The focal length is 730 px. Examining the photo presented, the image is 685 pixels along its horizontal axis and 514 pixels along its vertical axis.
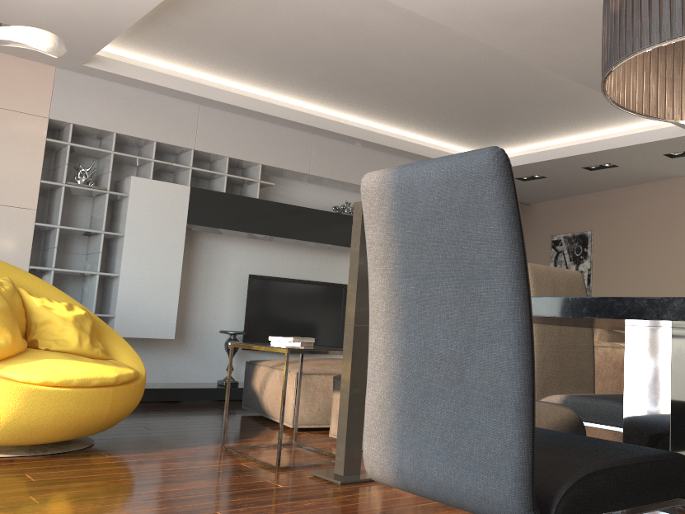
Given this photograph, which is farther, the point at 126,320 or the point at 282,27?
the point at 126,320

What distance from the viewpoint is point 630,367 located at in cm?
160

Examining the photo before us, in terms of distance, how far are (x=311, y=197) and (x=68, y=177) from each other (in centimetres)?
228

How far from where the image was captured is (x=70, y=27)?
4938 millimetres

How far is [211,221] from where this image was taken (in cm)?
643

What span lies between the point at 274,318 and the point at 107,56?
2.70 meters

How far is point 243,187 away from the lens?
22.7 feet

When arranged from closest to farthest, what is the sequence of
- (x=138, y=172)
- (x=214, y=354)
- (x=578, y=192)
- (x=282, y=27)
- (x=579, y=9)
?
(x=579, y=9) → (x=282, y=27) → (x=138, y=172) → (x=214, y=354) → (x=578, y=192)

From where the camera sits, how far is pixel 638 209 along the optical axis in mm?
7965

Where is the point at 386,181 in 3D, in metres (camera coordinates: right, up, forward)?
(0.08, 0.13, 1.27)

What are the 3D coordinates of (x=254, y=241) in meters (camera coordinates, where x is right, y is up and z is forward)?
(-0.83, 0.15, 7.08)

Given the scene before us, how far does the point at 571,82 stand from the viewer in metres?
5.51

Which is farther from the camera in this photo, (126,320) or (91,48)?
(126,320)

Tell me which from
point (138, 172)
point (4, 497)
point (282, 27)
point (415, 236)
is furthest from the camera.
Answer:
point (138, 172)

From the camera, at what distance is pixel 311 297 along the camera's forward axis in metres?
7.25

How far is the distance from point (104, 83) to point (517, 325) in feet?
18.2

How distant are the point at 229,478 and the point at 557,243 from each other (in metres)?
6.80

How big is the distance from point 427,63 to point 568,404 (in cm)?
359

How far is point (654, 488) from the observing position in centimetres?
119

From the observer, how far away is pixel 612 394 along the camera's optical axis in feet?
8.44

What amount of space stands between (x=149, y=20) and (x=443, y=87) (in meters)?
2.30

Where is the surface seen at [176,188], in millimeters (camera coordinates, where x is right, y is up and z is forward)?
(-1367, 575, 6268)

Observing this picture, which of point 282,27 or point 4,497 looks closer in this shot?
point 4,497
